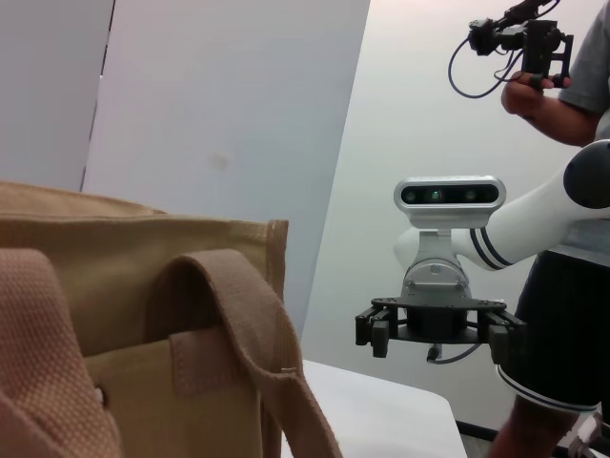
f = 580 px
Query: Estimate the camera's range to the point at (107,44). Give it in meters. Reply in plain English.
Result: The point at (107,44) has a depth from the camera of 0.95 m.
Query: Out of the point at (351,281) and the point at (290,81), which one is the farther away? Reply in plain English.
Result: Between the point at (351,281) and the point at (290,81), the object deeper in the scene is the point at (351,281).
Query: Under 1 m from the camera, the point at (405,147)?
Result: No.
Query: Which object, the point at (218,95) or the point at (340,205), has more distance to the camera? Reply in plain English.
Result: In terms of distance to the camera, between the point at (218,95) and the point at (340,205) the larger belongs to the point at (340,205).
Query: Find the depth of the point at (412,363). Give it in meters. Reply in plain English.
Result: The point at (412,363) lies at roughly 2.38 m from the camera.
